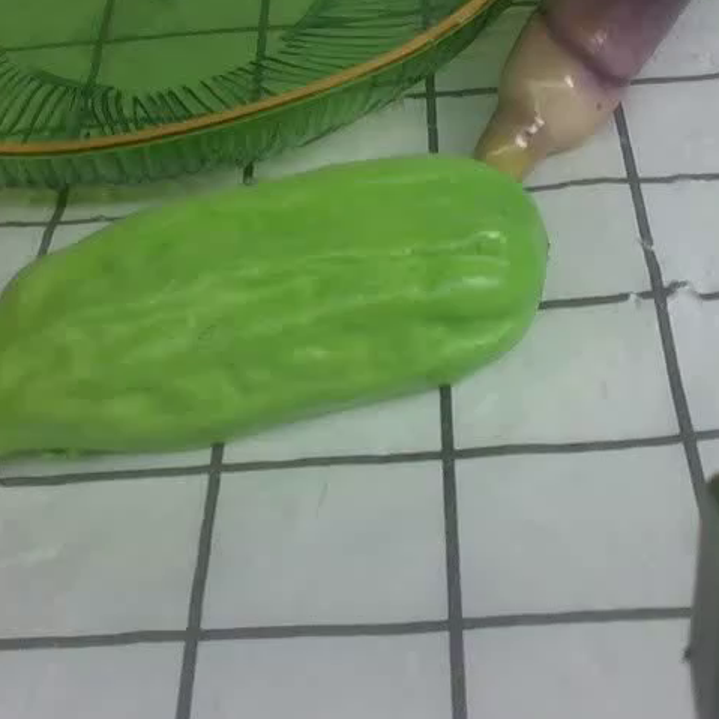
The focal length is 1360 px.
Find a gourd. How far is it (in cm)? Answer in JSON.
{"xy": [246, 311], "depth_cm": 25.7}
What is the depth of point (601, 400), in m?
0.28
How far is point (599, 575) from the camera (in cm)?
24.9
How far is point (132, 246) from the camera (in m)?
0.27
